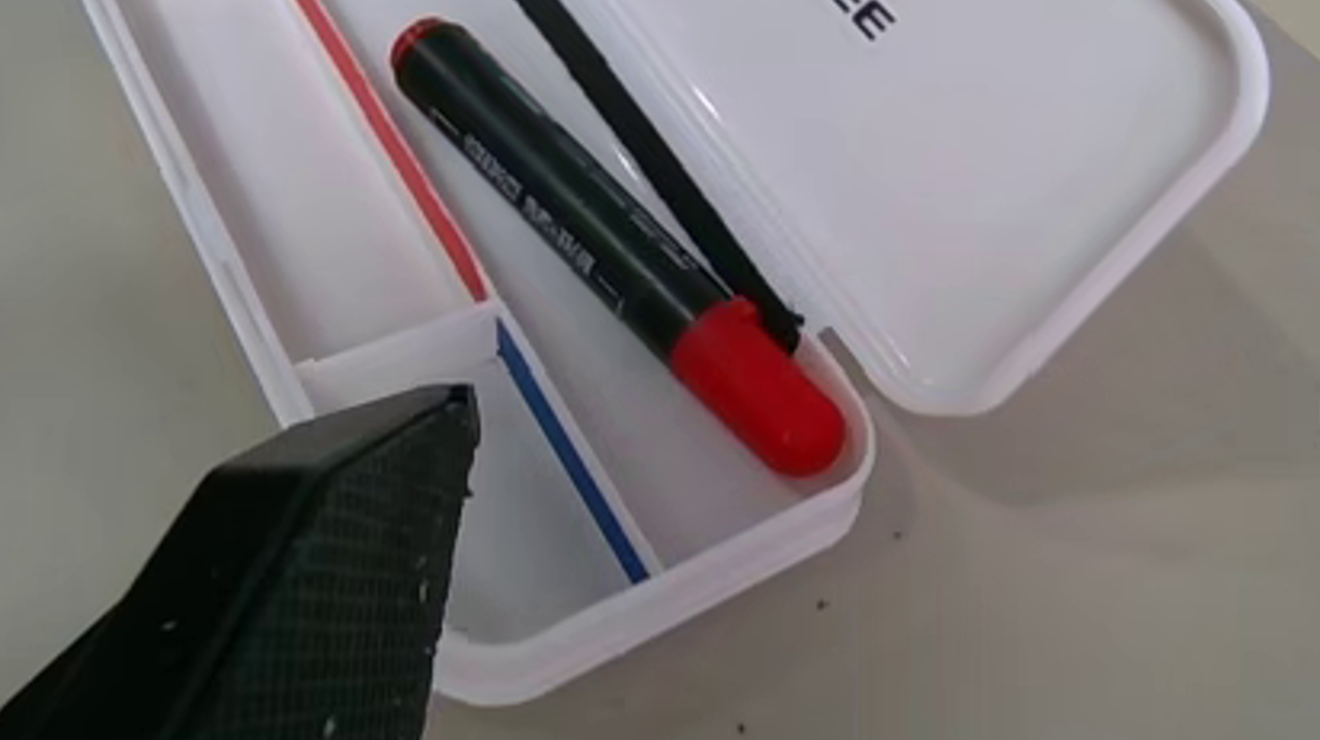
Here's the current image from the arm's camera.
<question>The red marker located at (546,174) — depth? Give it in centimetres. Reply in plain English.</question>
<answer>From where the picture was taken, the red marker located at (546,174) is about 22.9 cm away.</answer>
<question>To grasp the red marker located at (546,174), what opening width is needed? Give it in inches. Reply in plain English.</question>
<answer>For the red marker located at (546,174), the width is 0.7 in.</answer>
